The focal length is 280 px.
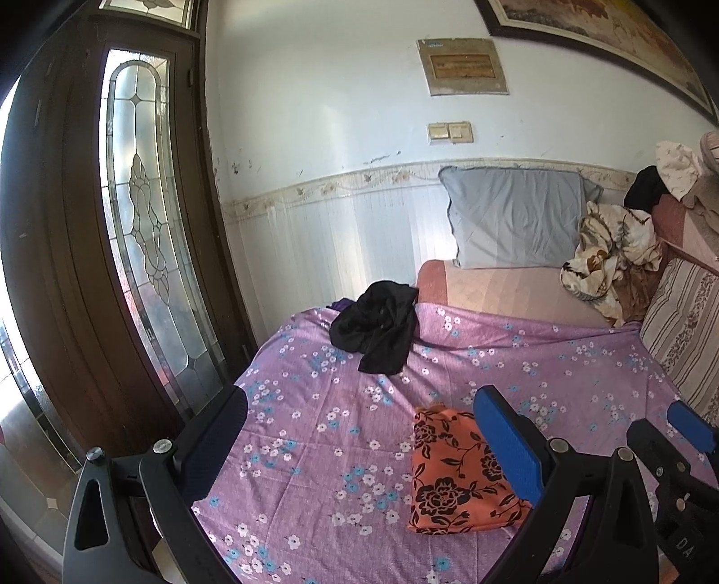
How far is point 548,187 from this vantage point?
73.4 centimetres

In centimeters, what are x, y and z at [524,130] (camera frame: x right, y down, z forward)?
(63.3, -67.9, 74.6)

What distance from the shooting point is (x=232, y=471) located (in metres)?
0.453

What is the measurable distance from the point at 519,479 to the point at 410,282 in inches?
42.06

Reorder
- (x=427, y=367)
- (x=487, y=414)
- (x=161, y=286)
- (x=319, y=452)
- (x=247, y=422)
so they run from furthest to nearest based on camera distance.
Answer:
(x=161, y=286) > (x=427, y=367) > (x=247, y=422) > (x=319, y=452) > (x=487, y=414)

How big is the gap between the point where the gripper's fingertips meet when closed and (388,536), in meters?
0.367

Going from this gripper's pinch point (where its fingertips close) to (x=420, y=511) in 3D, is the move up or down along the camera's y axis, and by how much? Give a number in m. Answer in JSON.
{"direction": "down", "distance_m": 0.258}

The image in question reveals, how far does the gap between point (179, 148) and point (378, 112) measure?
0.819 meters

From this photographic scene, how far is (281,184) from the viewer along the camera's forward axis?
3.510 feet

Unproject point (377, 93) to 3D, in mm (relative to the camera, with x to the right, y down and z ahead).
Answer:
(74, -830, 829)

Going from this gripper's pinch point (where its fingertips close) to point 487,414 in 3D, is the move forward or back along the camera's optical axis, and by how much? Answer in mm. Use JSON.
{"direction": "back", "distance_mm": 35}

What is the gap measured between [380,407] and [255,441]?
30.2 centimetres

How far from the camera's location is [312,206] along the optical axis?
3.538 ft

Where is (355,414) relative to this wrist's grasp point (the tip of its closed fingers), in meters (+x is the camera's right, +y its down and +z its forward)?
(-0.008, 0.210, 0.473)

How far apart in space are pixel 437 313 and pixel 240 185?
102.2cm

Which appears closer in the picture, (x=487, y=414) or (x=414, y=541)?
(x=487, y=414)

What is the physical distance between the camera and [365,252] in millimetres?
1107

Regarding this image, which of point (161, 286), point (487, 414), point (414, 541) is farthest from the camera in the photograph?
point (161, 286)

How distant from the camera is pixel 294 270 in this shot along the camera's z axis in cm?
122.4

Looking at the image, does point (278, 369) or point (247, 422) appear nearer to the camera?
point (247, 422)

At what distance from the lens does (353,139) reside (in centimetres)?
93.1

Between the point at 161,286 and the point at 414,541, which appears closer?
the point at 414,541

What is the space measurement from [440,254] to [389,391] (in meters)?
0.601

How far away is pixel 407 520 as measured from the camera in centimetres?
33.7

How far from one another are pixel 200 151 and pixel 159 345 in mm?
841

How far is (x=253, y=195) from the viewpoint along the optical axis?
111.6 cm

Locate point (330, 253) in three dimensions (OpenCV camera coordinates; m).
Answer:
(-0.119, -0.232, 1.146)
